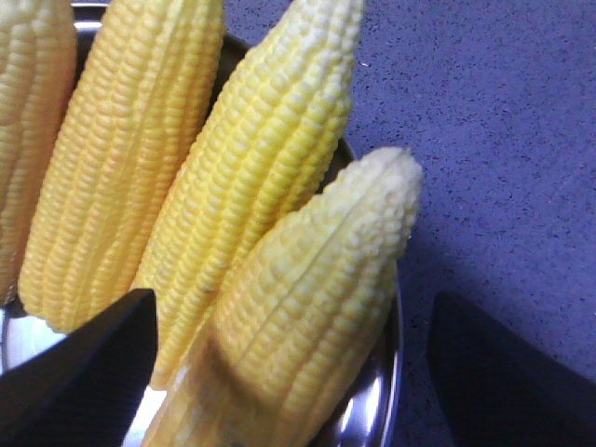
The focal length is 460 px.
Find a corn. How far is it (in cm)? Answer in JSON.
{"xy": [307, 307], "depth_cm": 11.3}
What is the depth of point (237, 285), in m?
0.129
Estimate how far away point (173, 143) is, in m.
0.163
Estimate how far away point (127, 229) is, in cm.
17.6
